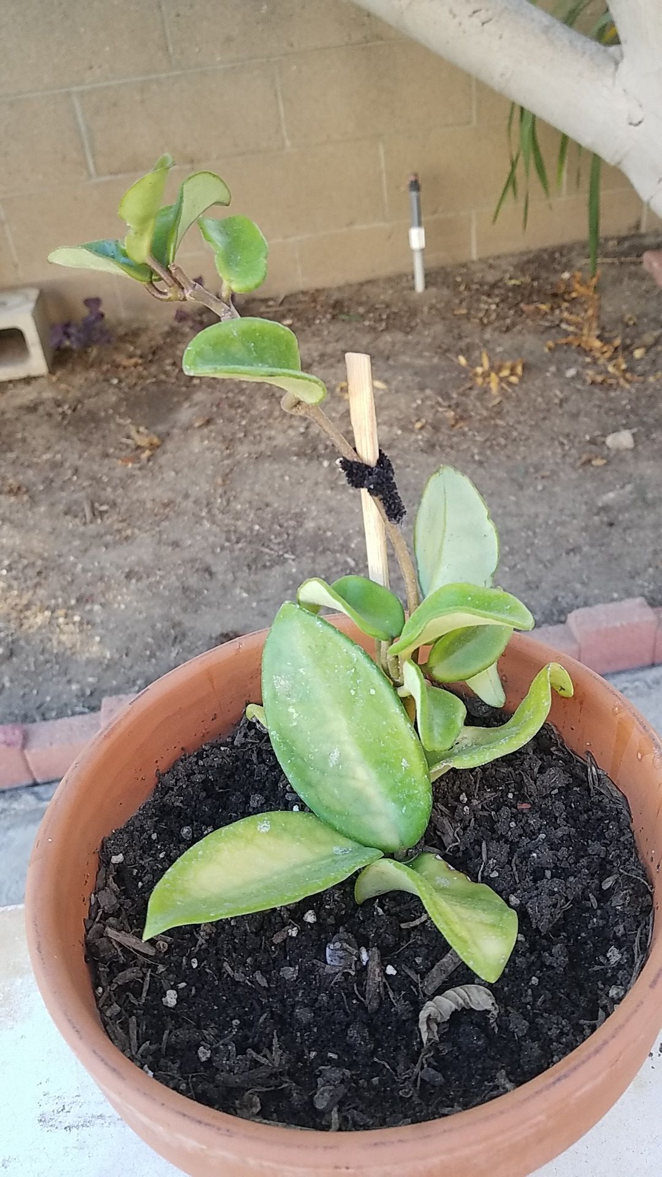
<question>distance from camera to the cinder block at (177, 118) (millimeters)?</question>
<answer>2787mm</answer>
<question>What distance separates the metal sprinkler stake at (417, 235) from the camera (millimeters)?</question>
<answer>2849mm</answer>
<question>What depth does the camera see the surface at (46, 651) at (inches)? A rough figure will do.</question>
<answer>81in</answer>
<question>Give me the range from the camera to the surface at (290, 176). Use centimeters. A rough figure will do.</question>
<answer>291cm</answer>
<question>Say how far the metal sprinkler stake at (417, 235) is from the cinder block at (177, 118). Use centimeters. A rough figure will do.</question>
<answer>54cm</answer>
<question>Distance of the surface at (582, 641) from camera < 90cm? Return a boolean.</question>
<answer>false</answer>
